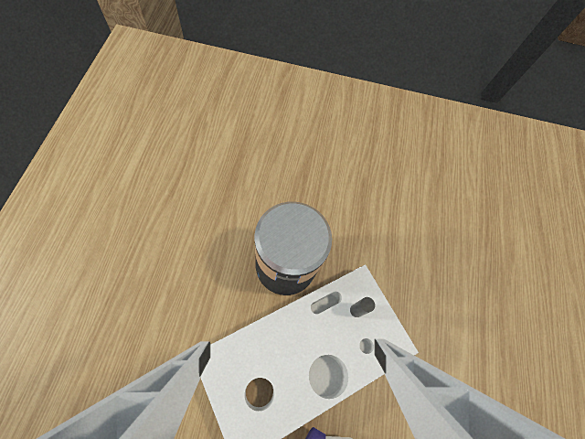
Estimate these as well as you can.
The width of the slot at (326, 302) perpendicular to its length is 0.014 m.
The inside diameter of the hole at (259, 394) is 0.029 m.
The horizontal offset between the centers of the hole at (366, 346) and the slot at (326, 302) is 0.061 m.
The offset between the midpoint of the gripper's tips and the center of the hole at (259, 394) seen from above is 0.037 m.
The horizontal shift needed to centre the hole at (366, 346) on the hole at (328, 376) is 0.051 m.
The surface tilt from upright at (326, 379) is 90 degrees.
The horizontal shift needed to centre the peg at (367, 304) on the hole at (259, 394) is 0.132 m.
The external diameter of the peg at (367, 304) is 0.015 m.
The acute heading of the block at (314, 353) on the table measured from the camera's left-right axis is 28 degrees.
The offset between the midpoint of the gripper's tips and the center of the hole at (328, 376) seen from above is 0.059 m.
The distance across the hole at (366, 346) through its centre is 0.016 m.
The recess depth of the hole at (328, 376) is 0.028 m.
